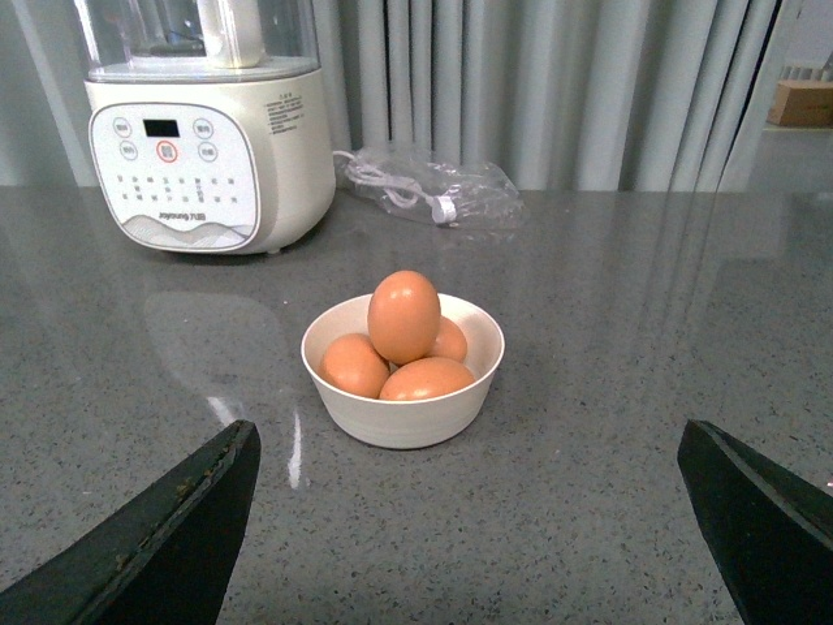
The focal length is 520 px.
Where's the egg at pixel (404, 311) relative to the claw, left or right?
Left.

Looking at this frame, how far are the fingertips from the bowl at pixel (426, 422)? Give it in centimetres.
~17.9 centimeters.

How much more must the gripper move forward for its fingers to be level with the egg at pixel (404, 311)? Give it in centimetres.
~17.4 centimeters.

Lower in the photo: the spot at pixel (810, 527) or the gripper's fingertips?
The spot at pixel (810, 527).

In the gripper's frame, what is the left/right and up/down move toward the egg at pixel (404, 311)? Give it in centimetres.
Left: 1.6 centimeters and down: 7.0 centimeters.

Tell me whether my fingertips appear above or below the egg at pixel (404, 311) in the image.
Below.

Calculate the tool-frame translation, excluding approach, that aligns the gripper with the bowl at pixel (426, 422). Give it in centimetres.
Left: 0.4 centimeters and down: 11.7 centimeters.

